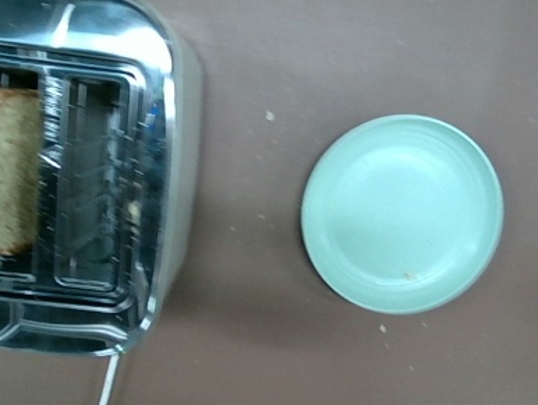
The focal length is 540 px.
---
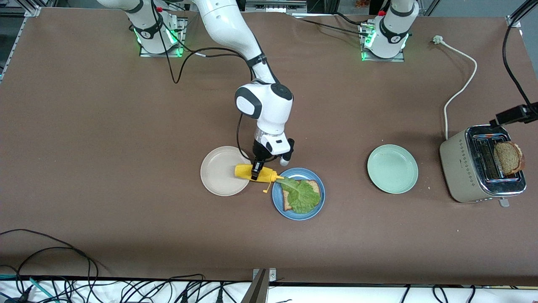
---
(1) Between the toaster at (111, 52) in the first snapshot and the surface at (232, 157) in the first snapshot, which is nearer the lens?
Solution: The toaster at (111, 52) in the first snapshot is closer.
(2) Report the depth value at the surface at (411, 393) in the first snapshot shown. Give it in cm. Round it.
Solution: I'd say 59 centimetres.
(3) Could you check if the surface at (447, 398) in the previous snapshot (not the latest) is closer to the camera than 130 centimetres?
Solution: yes
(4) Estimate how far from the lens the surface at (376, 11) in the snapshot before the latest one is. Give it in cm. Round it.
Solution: Maybe 52 centimetres.
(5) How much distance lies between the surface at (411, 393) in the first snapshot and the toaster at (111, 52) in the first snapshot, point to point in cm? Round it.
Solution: It's about 47 centimetres.
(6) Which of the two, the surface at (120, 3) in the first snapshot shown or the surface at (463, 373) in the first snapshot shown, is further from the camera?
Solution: The farther one is the surface at (463, 373) in the first snapshot shown.
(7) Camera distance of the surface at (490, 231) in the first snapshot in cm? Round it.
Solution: 54 centimetres, roughly.
